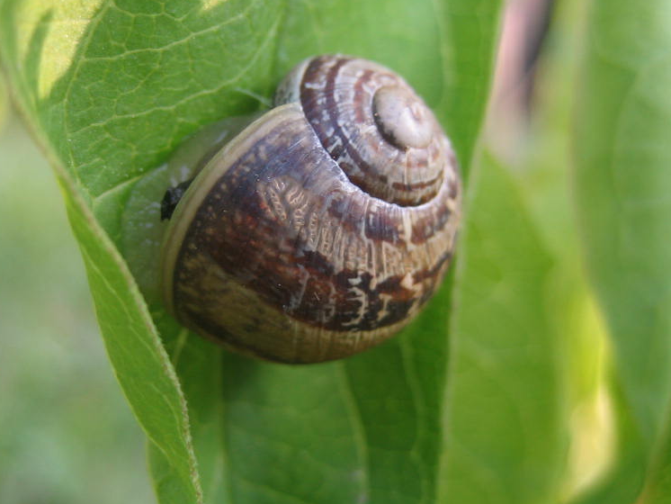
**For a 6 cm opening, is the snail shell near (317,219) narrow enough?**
Yes

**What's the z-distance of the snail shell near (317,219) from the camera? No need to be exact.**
10 cm

